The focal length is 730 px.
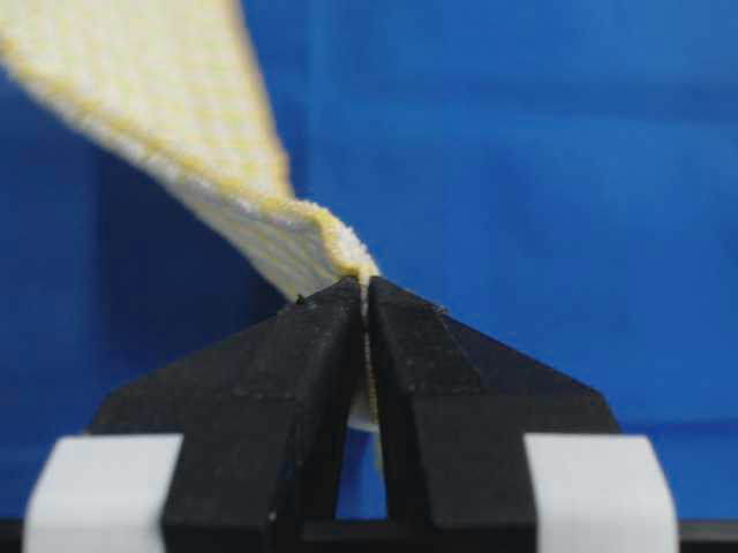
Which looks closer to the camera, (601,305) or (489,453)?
(489,453)

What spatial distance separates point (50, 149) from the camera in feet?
1.01

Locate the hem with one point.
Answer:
(333, 247)

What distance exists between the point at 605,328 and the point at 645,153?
93 mm

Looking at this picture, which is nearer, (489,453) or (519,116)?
(489,453)

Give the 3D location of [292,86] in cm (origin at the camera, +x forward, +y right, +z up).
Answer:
(33.6, -2.9, 8.5)

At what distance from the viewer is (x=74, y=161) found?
1.007 feet

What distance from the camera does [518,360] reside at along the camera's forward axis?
4.21 inches

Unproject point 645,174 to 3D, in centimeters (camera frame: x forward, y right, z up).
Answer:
(34.3, 13.6, 4.6)

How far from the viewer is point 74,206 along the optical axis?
0.985 feet

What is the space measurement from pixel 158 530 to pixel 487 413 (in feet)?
0.13

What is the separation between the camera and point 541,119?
1.143 ft

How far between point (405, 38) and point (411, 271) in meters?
0.12

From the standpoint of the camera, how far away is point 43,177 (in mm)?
304

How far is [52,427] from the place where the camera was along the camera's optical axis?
0.885 ft

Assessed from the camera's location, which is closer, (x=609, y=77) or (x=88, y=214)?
(x=88, y=214)

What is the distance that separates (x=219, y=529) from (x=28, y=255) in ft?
0.83

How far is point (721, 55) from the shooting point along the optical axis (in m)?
0.37
